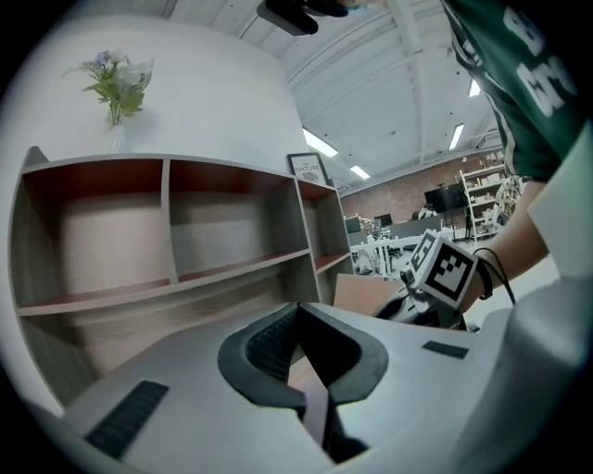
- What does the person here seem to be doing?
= Using hand-held grippers near a shelf
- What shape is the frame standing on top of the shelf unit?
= The frame is rectangular.
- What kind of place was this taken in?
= It looks like a large indoor workspace or lab with a high white ceiling and a brick wall in the background.
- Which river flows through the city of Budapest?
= The Danube flows through Budapest.
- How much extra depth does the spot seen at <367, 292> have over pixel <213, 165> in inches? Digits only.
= 4.7
